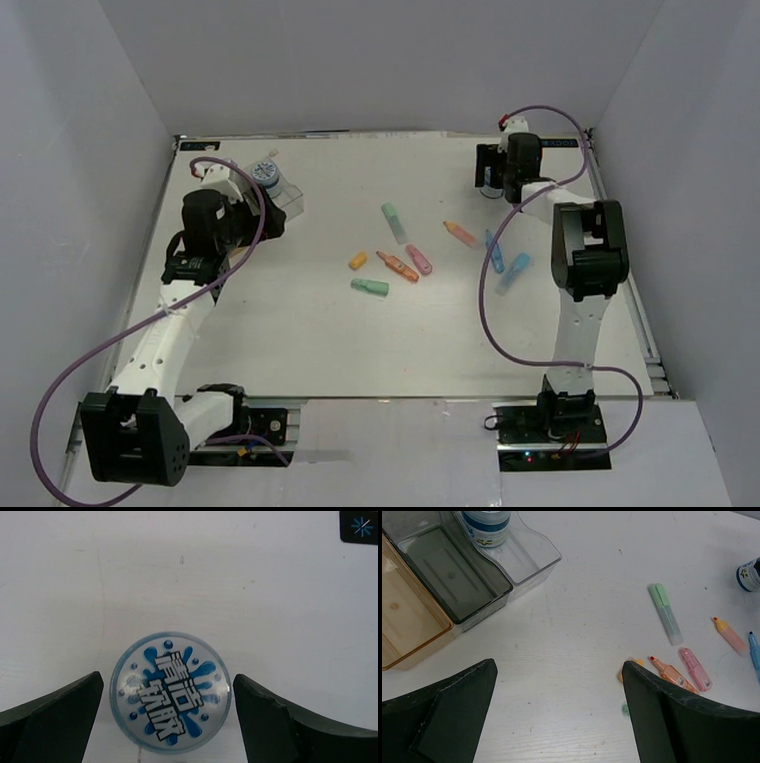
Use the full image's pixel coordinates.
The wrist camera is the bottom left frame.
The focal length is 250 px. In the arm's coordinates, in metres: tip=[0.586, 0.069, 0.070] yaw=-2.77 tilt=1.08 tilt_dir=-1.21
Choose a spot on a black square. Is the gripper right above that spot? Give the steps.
Black square: at (358, 525)
Where the gripper would land: (167, 679)
Error right in the image: about 0.173 m
Error up in the image: about 0.147 m
Image right, in the arm's axes = (cos(yaw), sin(yaw)) = (cos(-2.77), sin(-2.77)) = (-0.932, -0.363)
Image up, in the arm's axes = (-sin(yaw), cos(yaw)) = (0.363, -0.932)
Move = error right * image right + error up * image up = 0.173 * (-0.932, -0.363) + 0.147 * (0.363, -0.932) = (-0.108, -0.200) m
Goal = tip + move = (0.586, 0.069) + (-0.108, -0.200) = (0.478, -0.131) m
Length of the move = sqrt((-0.108)^2 + (-0.200)^2) = 0.227 m
Lined up (within 0.02 m)? 0.227 >= 0.02, so no
